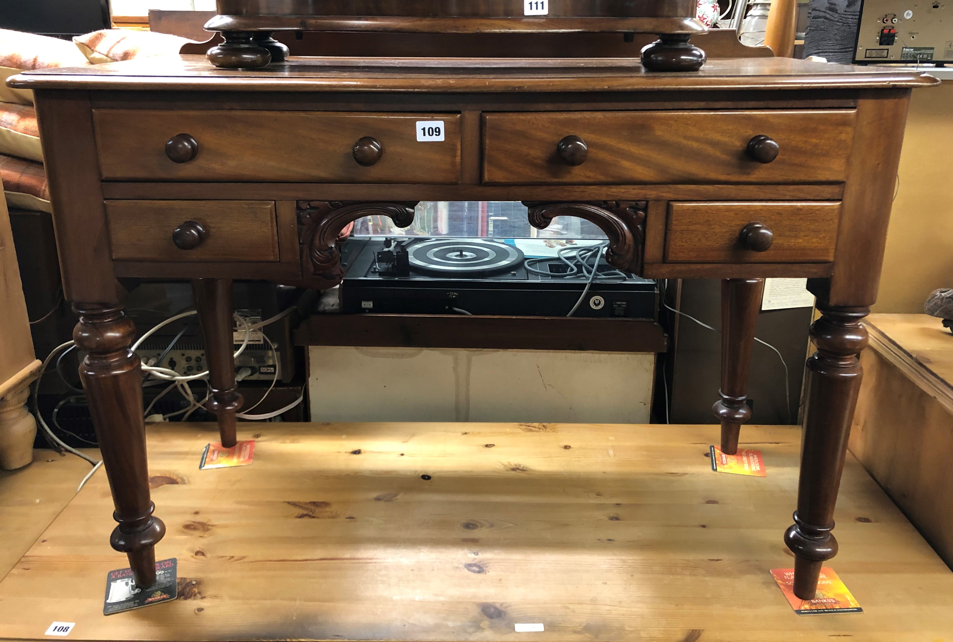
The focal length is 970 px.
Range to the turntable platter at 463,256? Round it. 1.50 m
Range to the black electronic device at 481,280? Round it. 1.43 m
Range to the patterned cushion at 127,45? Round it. 1.27 m
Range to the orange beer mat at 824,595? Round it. 1.10 m
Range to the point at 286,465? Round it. 1.32 m
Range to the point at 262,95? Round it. 0.94 m
